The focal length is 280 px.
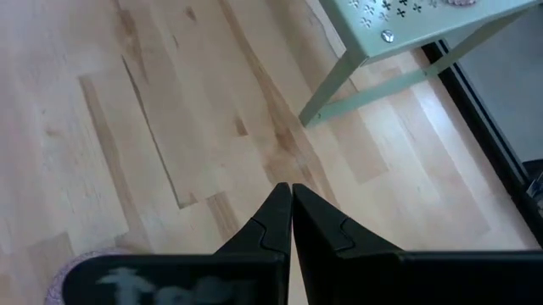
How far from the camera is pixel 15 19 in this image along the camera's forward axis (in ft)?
0.859

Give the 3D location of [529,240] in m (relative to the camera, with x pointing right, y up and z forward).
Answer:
(0.307, -0.104, 0.325)

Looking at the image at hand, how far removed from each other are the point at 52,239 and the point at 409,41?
307mm

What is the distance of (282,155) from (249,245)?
0.224 m

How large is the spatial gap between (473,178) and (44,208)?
445 mm

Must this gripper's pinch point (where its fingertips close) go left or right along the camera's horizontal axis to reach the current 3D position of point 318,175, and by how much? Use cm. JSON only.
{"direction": "right", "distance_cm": 3.9}

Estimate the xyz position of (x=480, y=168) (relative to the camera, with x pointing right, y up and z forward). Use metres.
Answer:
(0.260, -0.020, 0.338)

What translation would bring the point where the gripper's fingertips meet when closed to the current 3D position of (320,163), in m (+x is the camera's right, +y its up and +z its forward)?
(0.042, 0.007, 0.183)

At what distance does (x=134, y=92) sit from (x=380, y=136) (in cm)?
26.7

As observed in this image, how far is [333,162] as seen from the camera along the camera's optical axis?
0.969 ft

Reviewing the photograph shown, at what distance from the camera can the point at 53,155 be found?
0.777 feet

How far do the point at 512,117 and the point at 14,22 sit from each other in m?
0.604

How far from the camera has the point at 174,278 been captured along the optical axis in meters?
0.034

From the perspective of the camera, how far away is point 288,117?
298mm

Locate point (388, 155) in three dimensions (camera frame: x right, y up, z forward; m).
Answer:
(0.133, -0.003, 0.313)

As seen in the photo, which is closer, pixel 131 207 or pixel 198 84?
pixel 131 207

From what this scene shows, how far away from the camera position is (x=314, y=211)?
7.9 cm

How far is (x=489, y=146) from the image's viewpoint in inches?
13.39

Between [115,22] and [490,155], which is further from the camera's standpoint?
[490,155]

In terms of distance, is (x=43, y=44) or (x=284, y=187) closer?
(x=284, y=187)

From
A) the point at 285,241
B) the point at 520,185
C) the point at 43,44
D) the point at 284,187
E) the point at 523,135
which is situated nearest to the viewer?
the point at 285,241

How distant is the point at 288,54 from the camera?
1.051ft

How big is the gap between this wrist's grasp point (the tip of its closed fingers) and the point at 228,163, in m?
0.168

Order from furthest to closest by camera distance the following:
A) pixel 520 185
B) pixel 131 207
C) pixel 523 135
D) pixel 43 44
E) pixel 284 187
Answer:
pixel 523 135, pixel 520 185, pixel 43 44, pixel 131 207, pixel 284 187

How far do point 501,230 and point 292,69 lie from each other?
308 mm

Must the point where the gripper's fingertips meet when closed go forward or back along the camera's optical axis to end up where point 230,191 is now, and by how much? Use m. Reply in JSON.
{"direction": "forward", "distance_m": 0.153}

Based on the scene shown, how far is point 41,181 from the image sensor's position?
0.229 meters
